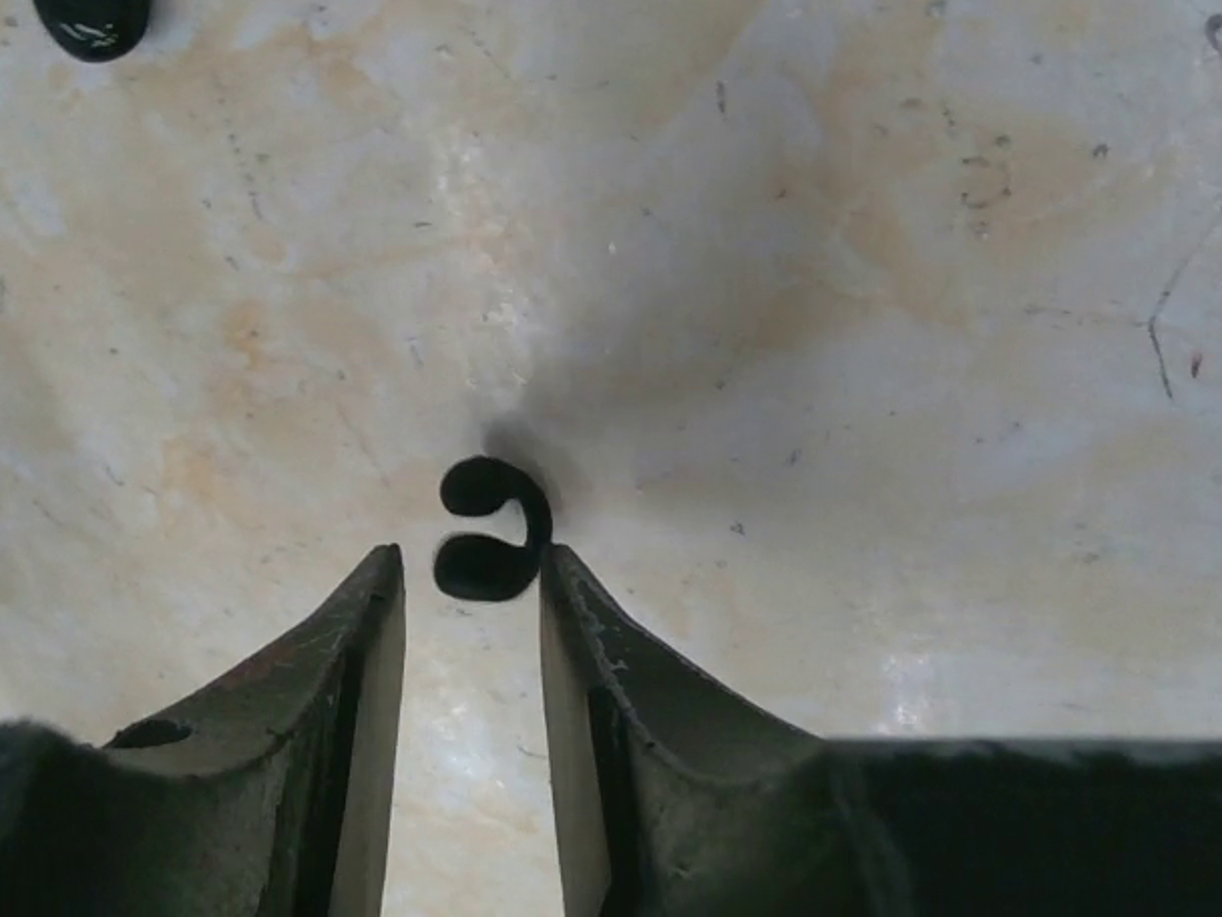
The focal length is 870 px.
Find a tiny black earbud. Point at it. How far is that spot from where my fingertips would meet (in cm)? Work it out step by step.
Where the fingertips would meet: at (473, 560), depth ≈ 14.9 cm
Tiny black earbud: at (91, 7), depth ≈ 14.2 cm
Ahead = object depth - fingertip depth = 14.2 - 14.9 = -0.7 cm
Right of the fingertips ≈ -6.3 cm
Down from the fingertips ≈ -9.2 cm
Total distance = √(ahead² + right² + down²) = √((-0.7)² + (-6.3)² + (-9.2)²) = 11.2 cm
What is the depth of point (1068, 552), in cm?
13.1
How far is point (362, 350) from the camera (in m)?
0.169
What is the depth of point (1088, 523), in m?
0.128
